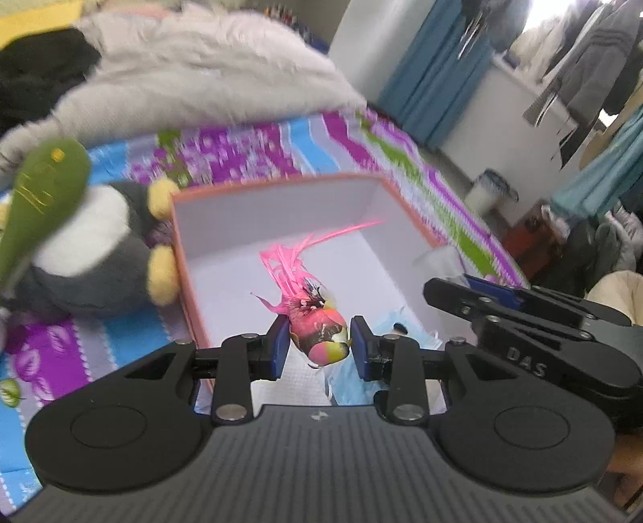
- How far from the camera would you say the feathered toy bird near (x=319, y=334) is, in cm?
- About 14.1 centimeters
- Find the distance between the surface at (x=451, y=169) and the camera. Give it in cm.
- About 210.6 centimeters
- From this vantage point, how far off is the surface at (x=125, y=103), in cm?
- About 38.7 centimeters
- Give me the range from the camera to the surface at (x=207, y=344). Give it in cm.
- About 21.0 centimeters
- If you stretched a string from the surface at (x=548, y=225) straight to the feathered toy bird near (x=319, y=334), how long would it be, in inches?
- About 64.3 inches
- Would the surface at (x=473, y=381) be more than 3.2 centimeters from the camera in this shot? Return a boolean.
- True
